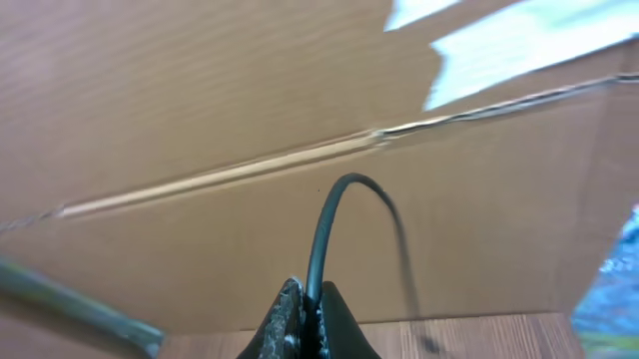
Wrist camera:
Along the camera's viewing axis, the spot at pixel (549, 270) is 16.3 inches out.
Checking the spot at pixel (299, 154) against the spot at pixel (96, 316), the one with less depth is the spot at pixel (299, 154).
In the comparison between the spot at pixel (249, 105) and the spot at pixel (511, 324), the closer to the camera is the spot at pixel (249, 105).
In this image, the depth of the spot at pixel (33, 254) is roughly 18.9 inches.
